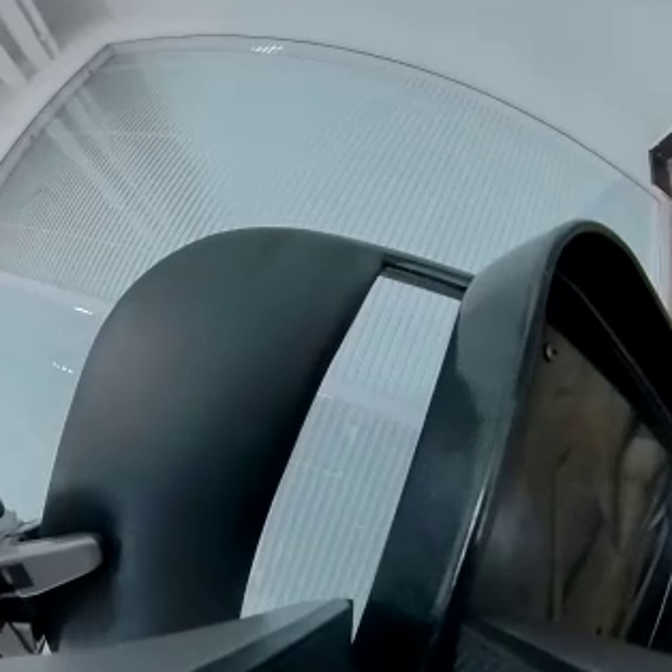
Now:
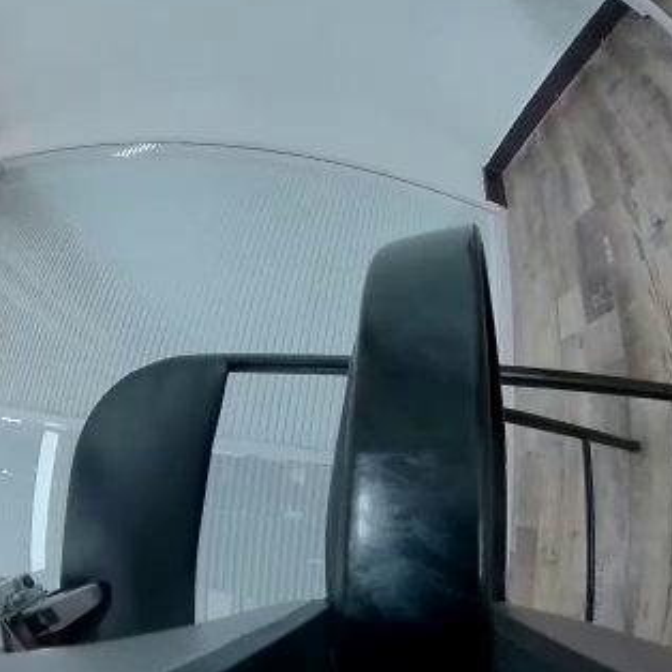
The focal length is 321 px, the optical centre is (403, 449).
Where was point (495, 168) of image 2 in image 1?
[662, 153]
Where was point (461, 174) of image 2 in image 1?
[627, 148]
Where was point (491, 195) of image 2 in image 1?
[656, 180]
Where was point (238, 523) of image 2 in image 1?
[315, 479]
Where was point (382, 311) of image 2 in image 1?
moved
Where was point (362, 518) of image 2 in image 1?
moved
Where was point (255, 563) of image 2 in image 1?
[324, 532]
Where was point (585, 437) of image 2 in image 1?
out of view
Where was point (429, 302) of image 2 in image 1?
moved
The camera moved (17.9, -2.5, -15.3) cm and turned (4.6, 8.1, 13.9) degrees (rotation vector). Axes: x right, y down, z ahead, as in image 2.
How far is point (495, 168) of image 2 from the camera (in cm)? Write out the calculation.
Match in image 1: (662, 153)
Lens distortion: too large to triangulate
Estimated depth ~ 119.6 cm
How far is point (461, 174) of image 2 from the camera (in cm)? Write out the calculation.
Match in image 1: (627, 148)
Lens distortion: too large to triangulate
Estimated depth ~ 115.7 cm
